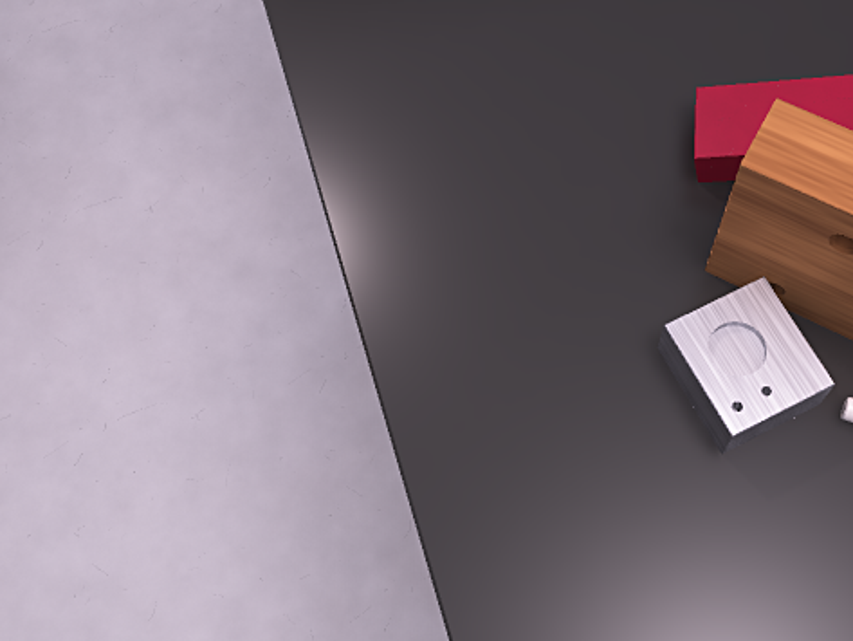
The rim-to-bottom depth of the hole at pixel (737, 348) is 0.005 meters.
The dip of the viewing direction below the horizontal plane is 65°.
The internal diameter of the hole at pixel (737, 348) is 0.032 meters.
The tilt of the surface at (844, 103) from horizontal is 13°.
